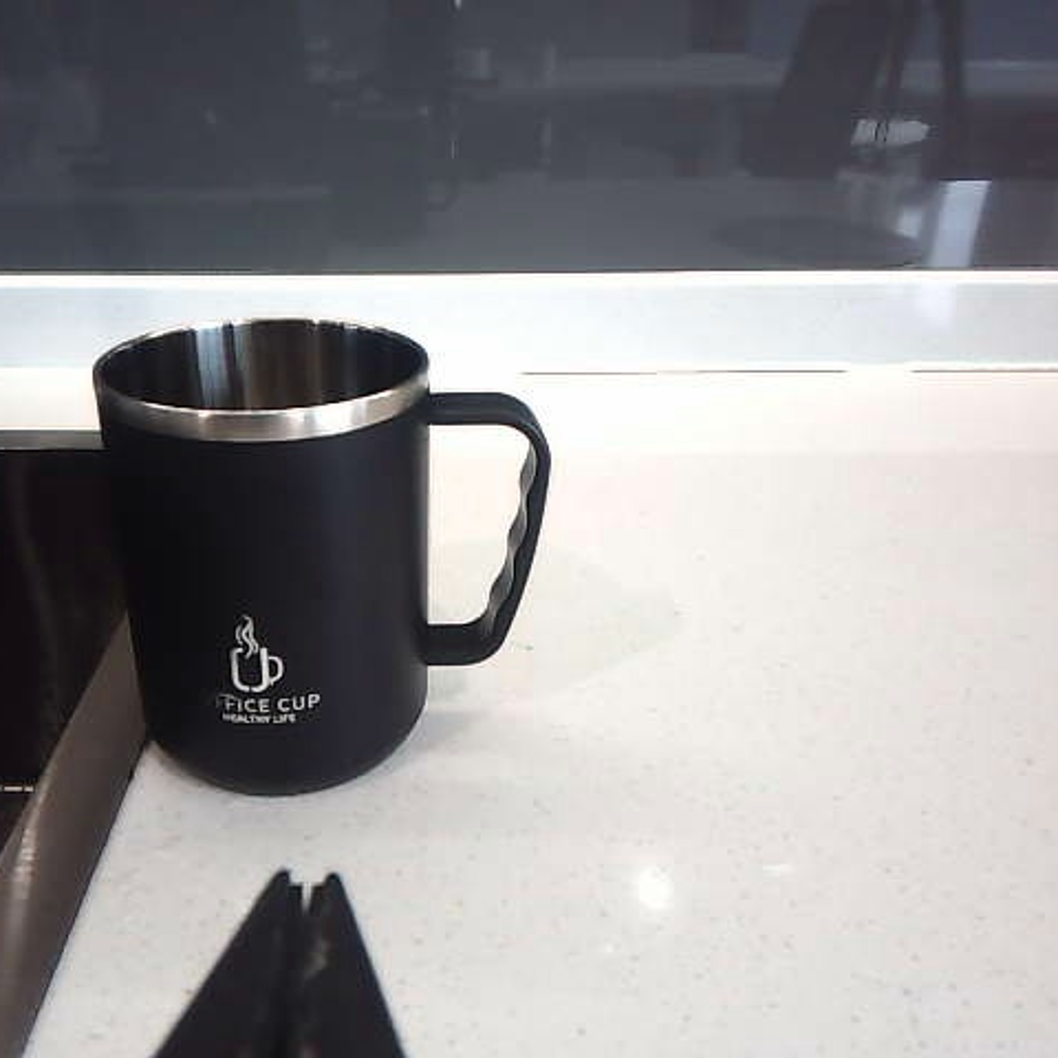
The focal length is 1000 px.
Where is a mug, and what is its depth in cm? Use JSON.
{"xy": [263, 439], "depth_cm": 21.8}
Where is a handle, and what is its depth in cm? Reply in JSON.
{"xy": [452, 644], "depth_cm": 28.2}
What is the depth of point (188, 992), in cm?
21.1
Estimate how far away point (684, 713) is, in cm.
29.9
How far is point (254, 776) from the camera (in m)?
0.259
